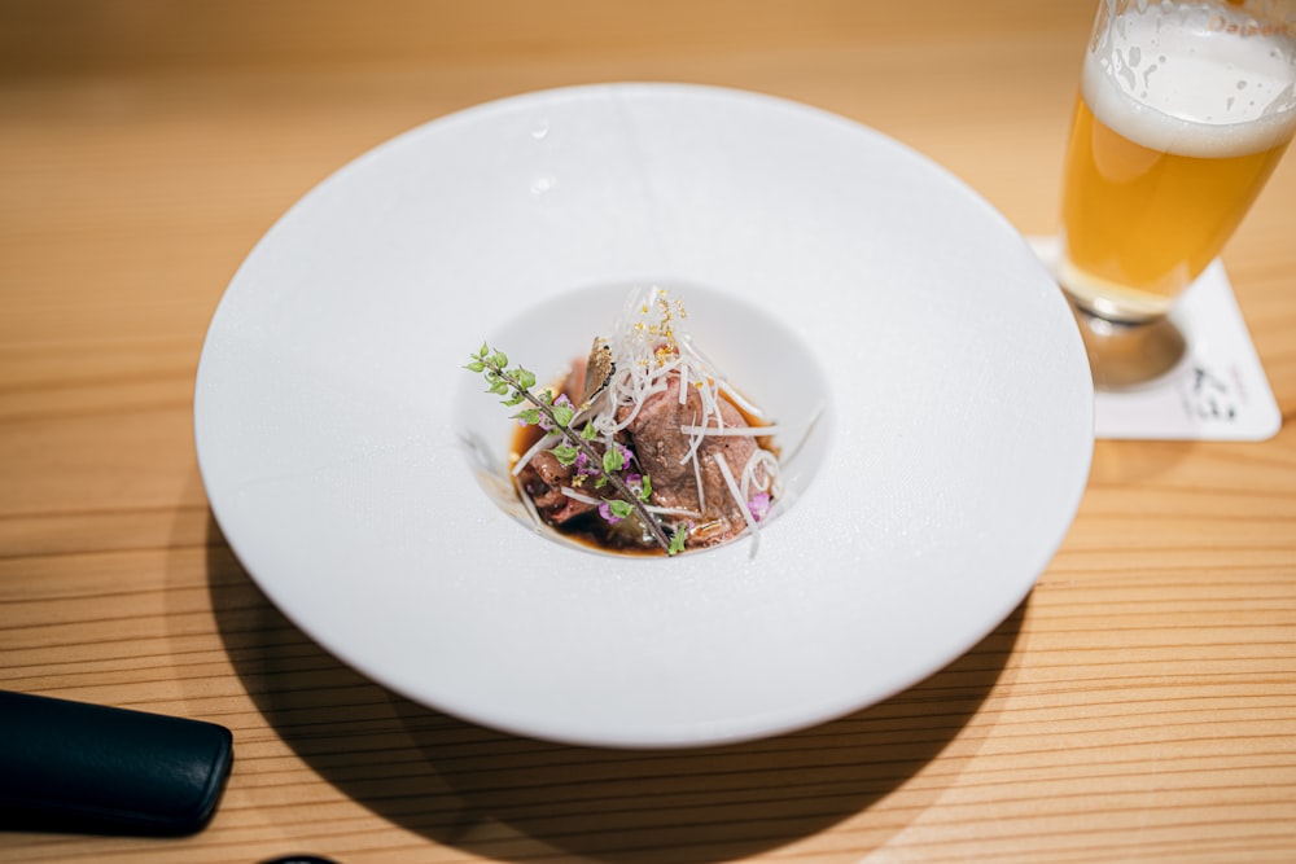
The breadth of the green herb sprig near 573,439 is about 0.012 m.
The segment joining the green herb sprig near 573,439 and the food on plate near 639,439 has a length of 0.025 m.
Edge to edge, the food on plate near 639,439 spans 0.101 m.
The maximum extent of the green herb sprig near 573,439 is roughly 0.081 m.
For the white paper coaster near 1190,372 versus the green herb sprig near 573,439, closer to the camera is the green herb sprig.
